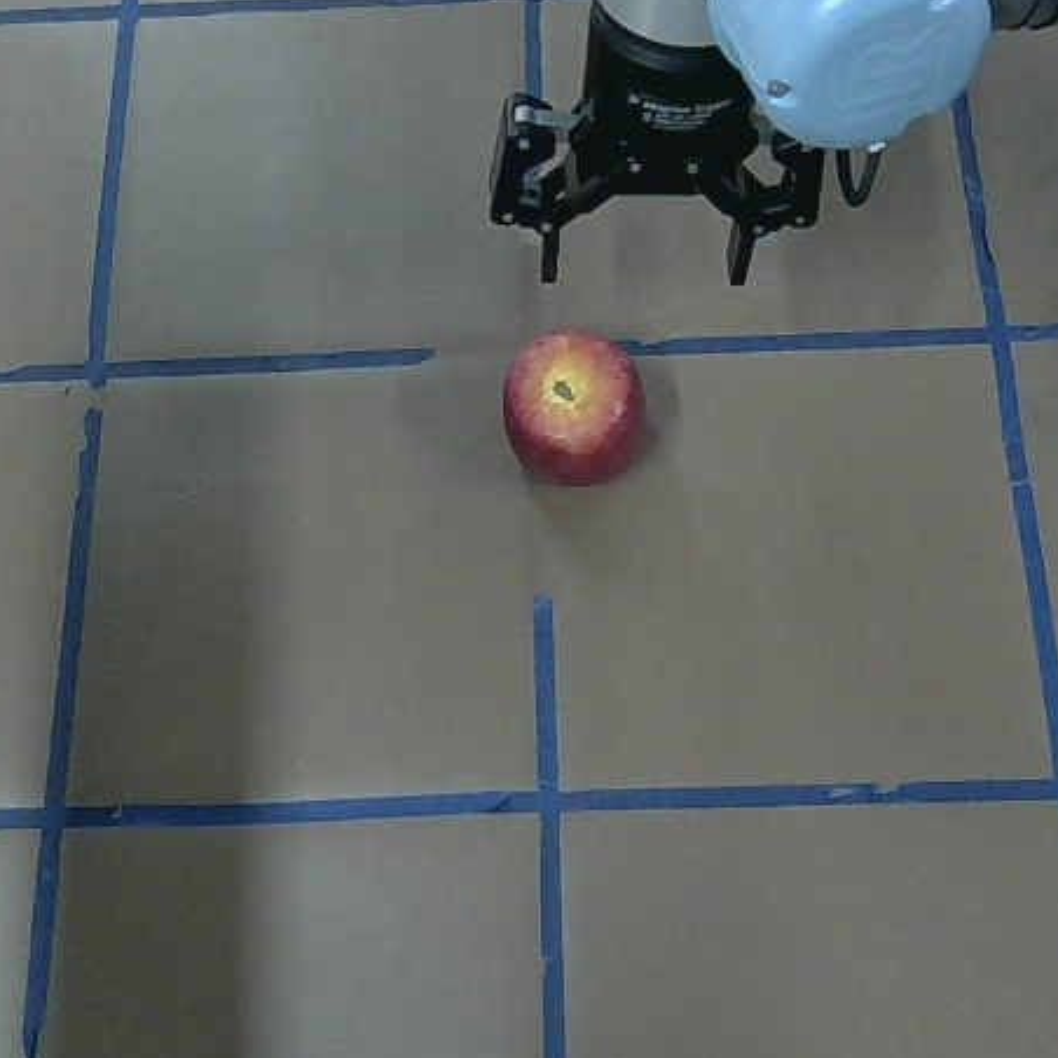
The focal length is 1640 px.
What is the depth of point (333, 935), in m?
0.767
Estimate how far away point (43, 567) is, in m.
0.849
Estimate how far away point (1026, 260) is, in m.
0.897
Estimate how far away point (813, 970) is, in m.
0.746
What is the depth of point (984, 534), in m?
0.829
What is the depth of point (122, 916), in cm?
77.3
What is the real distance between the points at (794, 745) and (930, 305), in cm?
25.1
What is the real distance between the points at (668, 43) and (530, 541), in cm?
29.5
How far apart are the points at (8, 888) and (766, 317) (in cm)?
48.1
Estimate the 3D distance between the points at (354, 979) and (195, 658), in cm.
17.7
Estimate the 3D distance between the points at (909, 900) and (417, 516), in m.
0.302
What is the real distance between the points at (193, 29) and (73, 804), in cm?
45.9
